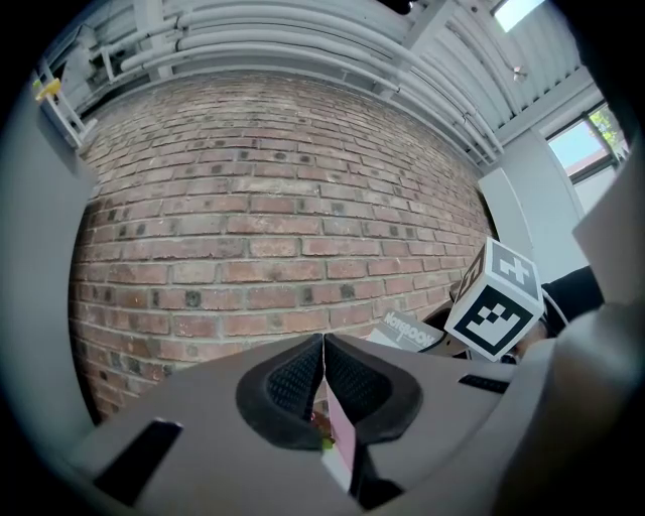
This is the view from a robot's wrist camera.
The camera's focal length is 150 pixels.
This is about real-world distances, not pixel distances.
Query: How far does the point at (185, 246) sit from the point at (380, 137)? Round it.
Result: 36 inches
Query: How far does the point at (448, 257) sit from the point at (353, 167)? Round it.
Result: 22 inches
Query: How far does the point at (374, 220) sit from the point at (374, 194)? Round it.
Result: 4 inches
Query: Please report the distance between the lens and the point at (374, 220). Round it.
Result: 18 inches
